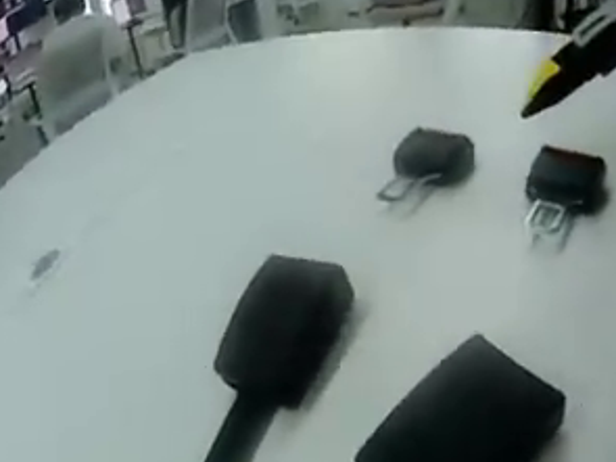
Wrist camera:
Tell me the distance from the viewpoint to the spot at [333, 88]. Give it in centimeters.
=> Roughly 54.6 cm.
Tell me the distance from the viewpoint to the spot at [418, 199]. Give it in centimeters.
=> Roughly 30.2 cm.
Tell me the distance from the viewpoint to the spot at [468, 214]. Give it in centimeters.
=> Roughly 27.4 cm.
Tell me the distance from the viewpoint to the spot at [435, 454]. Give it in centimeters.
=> Roughly 13.6 cm.
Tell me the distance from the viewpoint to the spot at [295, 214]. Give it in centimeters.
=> Roughly 33.0 cm.
